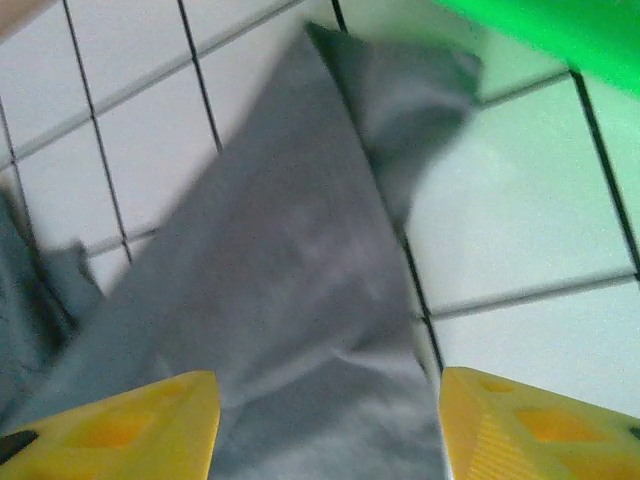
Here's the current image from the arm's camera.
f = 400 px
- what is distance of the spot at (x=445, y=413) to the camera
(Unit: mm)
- Estimated at 92 millimetres.
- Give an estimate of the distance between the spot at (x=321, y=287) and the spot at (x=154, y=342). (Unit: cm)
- My estimate is 13.8 centimetres.
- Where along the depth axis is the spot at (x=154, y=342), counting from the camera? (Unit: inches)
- Around 11.2 inches.
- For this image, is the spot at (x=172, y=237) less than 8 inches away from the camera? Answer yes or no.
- no
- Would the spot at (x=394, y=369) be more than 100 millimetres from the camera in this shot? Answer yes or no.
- yes
